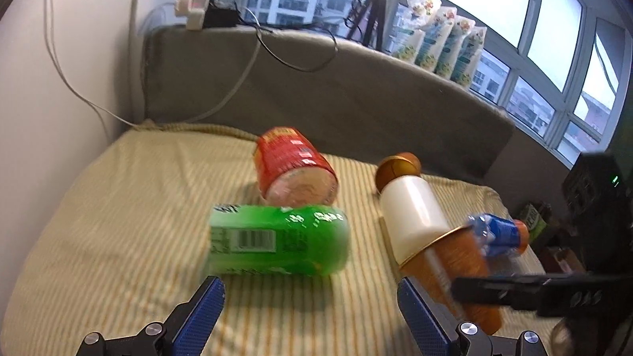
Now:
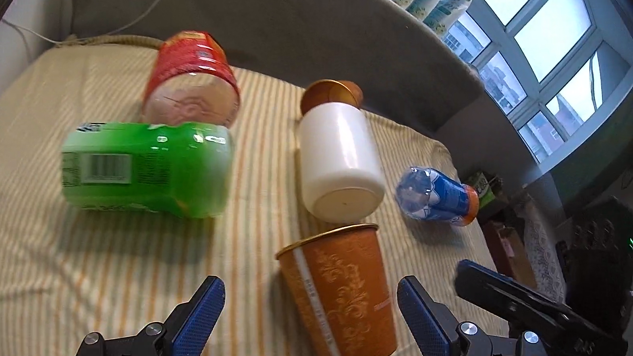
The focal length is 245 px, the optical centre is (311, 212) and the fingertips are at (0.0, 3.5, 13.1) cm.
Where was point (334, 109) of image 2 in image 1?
[404, 182]
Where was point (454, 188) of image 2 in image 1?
[505, 225]
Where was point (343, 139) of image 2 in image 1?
[416, 205]
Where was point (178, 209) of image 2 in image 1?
[313, 270]
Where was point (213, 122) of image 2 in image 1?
[319, 203]
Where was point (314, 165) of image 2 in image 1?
[399, 228]
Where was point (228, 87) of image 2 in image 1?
[329, 175]
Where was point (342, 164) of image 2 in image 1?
[420, 224]
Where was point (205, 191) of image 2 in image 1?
[333, 255]
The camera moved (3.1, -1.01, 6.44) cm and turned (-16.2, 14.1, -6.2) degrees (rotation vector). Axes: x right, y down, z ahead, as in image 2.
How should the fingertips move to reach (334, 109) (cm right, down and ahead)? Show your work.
Match in image 1: (404, 182)
Lens distortion: too large to triangulate
Estimated depth ≈ 21.1 cm
Right of the camera ≈ 2.1 cm
Down from the camera ≈ -9.5 cm
Offset = (right, down, depth) - fingertips = (2.1, -9.5, 21.1) - (0.0, 3.5, 13.1) = (2.1, -13.0, 8.0) cm
Is that point where the fingertips would close? no
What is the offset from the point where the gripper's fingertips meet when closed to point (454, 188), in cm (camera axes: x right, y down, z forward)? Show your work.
Match in image 1: (505, 225)
Lens distortion: too large to triangulate
Estimated depth ≈ 26.4 cm
Right of the camera ≈ 17.6 cm
Down from the camera ≈ -2.9 cm
Offset = (right, down, depth) - fingertips = (17.6, -2.9, 26.4) - (0.0, 3.5, 13.1) = (17.6, -6.4, 13.3) cm
Is that point where the fingertips would close? no
